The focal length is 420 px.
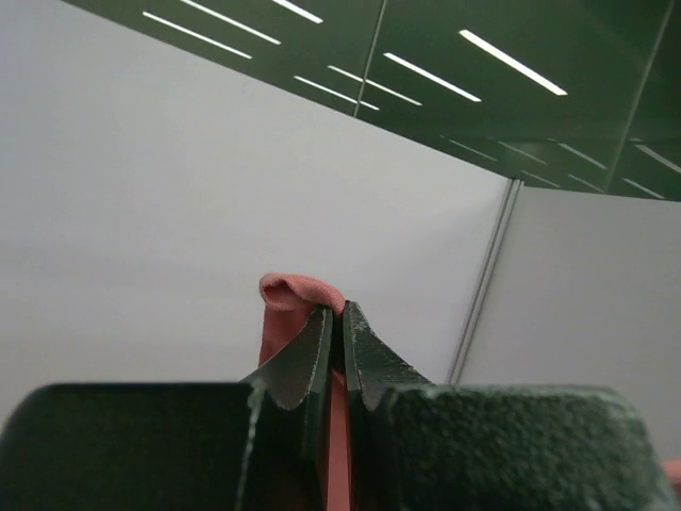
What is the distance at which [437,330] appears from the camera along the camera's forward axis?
1080 millimetres

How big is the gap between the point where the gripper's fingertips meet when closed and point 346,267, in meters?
0.739

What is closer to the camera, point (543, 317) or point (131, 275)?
point (131, 275)

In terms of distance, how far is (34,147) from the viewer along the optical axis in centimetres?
59.6

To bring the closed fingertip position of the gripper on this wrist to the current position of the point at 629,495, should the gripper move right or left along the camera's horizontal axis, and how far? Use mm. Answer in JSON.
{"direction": "right", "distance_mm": 22}

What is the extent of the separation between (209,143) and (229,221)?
0.450 ft

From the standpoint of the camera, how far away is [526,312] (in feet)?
3.417

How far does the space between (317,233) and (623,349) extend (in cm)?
67.7

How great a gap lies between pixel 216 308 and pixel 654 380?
857 millimetres

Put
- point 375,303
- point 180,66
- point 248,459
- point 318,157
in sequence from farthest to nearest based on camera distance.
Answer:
point 375,303 > point 318,157 > point 180,66 > point 248,459

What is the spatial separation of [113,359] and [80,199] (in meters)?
0.277

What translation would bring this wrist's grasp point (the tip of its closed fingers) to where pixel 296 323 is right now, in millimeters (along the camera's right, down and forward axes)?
(-14, 6, 6)

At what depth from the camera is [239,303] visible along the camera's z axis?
0.800 m

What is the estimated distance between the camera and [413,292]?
1.002m

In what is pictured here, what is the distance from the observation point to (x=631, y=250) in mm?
877

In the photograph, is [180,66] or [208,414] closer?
[208,414]

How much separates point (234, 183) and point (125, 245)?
205mm

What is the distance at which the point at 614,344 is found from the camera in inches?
34.28

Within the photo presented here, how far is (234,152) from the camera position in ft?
2.369

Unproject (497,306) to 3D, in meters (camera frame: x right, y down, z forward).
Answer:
(0.423, 0.122, 1.110)

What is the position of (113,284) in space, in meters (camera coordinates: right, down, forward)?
(-0.369, 0.040, 0.685)

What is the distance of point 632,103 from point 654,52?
311 millimetres

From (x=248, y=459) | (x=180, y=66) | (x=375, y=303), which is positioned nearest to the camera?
(x=248, y=459)

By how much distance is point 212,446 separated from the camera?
31 millimetres

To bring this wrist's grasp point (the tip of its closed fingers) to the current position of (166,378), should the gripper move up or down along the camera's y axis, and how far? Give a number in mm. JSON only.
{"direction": "down", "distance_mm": 204}

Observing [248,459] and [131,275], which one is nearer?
[248,459]

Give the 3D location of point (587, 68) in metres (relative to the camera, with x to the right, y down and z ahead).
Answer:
(1.355, -1.038, 2.242)
